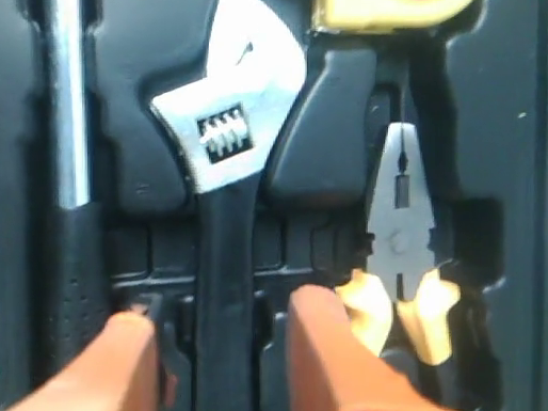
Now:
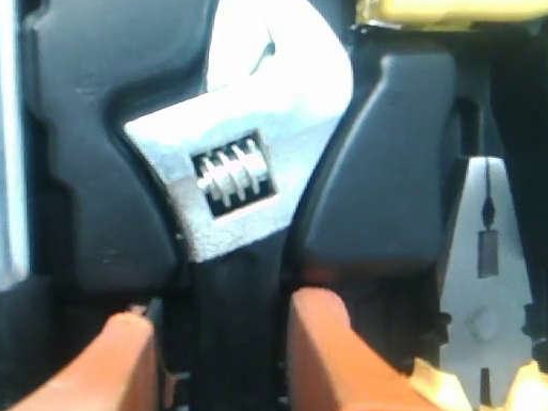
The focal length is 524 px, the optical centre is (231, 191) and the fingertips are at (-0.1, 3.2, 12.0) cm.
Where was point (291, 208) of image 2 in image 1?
[264, 157]
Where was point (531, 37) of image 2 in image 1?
[431, 38]
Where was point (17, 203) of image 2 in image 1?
[81, 151]
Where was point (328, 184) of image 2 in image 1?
[289, 141]
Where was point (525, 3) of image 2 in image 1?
[424, 14]
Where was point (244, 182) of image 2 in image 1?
[232, 139]
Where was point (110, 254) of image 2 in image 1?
[141, 187]
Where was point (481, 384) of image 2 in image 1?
[397, 285]
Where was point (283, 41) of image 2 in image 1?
[257, 42]
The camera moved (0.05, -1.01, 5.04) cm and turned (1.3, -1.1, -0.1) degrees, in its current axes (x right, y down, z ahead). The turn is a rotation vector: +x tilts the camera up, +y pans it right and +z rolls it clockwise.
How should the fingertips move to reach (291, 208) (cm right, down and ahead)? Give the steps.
Same point in image 1: (264, 157)
Lens distortion: small
Corrected for the turn = (264, 157) rotated by (-1.3, 1.1, 0.1) degrees = (274, 169)
Disparity in y = 169 − 208 = -39 px
Pixels from centre = 169 − 191 = -22 px
Depth = (focal length × move down − pixels from centre × move ahead) ÷ disparity = (524 × (-1.01) − (-22) × 5.04) ÷ (-39) = (-529.24 − (-110.88)) ÷ (-39) = -418.36 ÷ (-39) = 10.7 cm
Right of the camera = (x − centre x) × depth ÷ focal length = (291 − 231) × 10.7 ÷ 524 = 1.2 cm
Down from the camera = (y − centre y) × depth ÷ focal length = (208 − 191) × 10.7 ÷ 524 = 0.3 cm
Offset = (right, down, depth) − fingertips = (1.2, 0.3, 10.7) − (-0.1, 3.2, 12.0) = (1.3, -2.9, -1.3) cm
Between the fingers? no
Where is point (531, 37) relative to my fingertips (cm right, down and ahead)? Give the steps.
Same point in image 1: (431, 38)
Lens distortion: small
Corrected for the turn = (431, 38) rotated by (-1.3, 1.1, 0.1) degrees = (442, 50)
Disparity in x = 442 − 531 = -89 px
Pixels from centre = 442 − 231 = 211 px
Depth = (focal length × move right − pixels from centre × move ahead) ÷ disparity = (524 × 0.05 − 211 × 5.04) ÷ (-89) = (26.2 − 1063.44) ÷ (-89) = -1037.24 ÷ (-89) = 11.7 cm
Right of the camera = (x − centre x) × depth ÷ focal length = (531 − 231) × 11.7 ÷ 524 = 6.7 cm
Down from the camera = (y − centre y) × depth ÷ focal length = (37 − 191) × 11.7 ÷ 524 = -3.4 cm
Offset = (right, down, depth) − fingertips = (6.7, -3.4, 11.7) − (-0.1, 3.2, 12.0) = (6.8, -6.6, -0.3) cm
Between the fingers? no
